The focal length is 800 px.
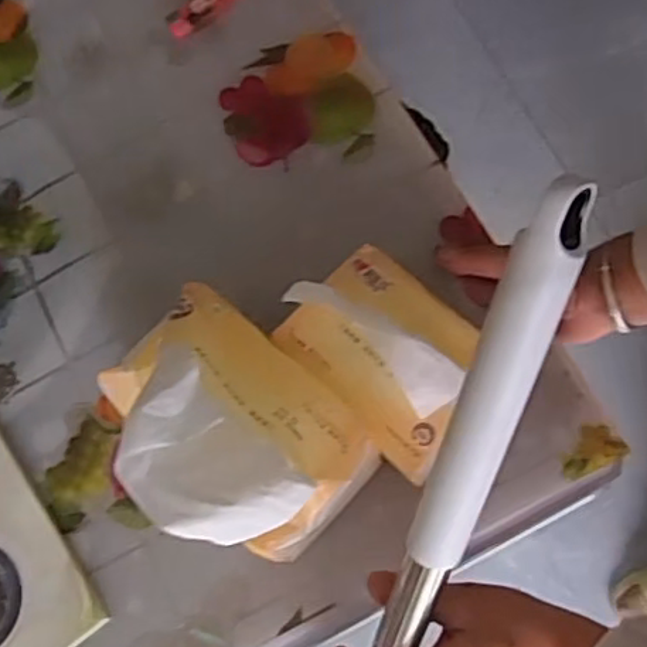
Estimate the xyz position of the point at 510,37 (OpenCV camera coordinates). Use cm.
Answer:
(32.5, -49.7, 139.6)

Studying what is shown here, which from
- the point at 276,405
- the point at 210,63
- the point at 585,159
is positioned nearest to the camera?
the point at 276,405

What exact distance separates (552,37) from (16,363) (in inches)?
44.91

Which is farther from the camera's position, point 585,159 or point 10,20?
point 585,159

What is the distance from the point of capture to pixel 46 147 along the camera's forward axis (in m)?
0.668

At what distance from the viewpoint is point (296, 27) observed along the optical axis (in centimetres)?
66.9

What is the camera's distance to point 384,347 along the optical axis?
1.557ft

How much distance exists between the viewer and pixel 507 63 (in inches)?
54.60

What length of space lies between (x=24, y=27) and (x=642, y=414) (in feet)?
3.234

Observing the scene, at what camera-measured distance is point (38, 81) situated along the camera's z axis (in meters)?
0.689

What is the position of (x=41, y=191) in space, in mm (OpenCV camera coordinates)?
(-231, -108, 657)

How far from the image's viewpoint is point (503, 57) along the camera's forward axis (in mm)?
1387

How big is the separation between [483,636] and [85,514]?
30.2 cm

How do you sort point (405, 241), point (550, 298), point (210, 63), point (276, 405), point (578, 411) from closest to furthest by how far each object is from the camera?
point (550, 298) < point (276, 405) < point (578, 411) < point (405, 241) < point (210, 63)

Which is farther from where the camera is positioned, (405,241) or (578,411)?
(405,241)

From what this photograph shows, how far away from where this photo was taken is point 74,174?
65.3 centimetres

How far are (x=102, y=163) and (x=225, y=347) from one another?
24.4 cm

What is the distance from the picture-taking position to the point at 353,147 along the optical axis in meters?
0.616

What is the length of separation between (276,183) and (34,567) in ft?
1.091

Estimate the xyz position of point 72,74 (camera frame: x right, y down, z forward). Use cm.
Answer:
(-21.4, -21.3, 68.8)

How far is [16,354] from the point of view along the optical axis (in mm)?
618

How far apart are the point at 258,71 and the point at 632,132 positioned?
3.057 ft

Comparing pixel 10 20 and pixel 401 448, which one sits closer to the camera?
pixel 401 448
